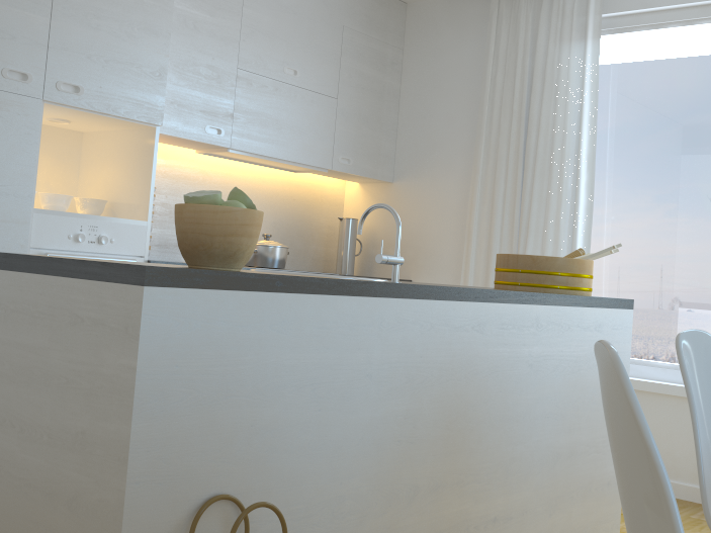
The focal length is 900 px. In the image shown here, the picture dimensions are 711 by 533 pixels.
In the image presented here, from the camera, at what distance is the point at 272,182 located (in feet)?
17.5

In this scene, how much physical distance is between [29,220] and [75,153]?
2.89 feet

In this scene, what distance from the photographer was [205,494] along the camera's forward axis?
1.86 metres

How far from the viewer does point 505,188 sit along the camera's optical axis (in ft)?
16.6

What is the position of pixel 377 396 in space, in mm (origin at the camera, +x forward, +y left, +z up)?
(2298, -56, -331)

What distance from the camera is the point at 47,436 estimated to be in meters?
1.87

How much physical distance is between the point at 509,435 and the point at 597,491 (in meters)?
0.75

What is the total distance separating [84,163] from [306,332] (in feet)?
8.49

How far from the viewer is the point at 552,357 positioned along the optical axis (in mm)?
3047

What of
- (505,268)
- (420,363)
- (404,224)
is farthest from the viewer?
(404,224)

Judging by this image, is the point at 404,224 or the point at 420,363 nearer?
the point at 420,363

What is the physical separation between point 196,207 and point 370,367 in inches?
24.5

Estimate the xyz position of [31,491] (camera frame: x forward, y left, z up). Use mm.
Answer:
(1895, 681, -472)

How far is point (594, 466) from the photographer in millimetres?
3349

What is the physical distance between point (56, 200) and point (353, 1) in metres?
2.28

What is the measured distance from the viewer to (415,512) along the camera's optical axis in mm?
2456

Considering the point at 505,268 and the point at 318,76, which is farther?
the point at 318,76

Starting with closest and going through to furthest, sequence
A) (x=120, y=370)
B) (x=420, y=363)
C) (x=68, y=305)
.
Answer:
(x=120, y=370) < (x=68, y=305) < (x=420, y=363)

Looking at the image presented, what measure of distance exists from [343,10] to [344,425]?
3.51m

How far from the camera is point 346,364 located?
219 centimetres

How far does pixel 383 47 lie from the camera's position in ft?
18.0

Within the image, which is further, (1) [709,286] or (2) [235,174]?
(2) [235,174]

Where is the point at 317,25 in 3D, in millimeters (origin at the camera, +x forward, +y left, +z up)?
(4994, 217, 1360)
